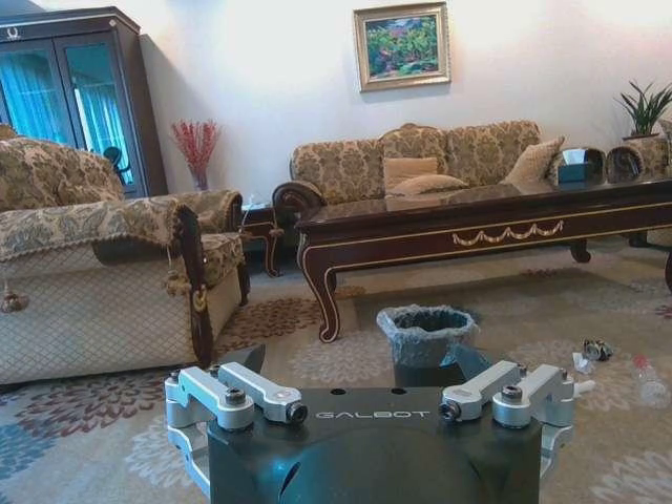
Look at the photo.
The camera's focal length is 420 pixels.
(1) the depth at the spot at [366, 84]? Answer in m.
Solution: Somewhere near 3.583 meters.
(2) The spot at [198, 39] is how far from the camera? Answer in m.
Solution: Around 3.483 meters.
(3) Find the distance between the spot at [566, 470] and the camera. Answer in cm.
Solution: 87.1 centimeters or so.
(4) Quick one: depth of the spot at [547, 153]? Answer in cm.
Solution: About 298.2 centimeters from the camera.
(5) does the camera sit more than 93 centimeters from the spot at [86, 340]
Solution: Yes
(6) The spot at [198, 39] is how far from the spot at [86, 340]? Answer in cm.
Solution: Roughly 293.2 centimeters in a straight line.
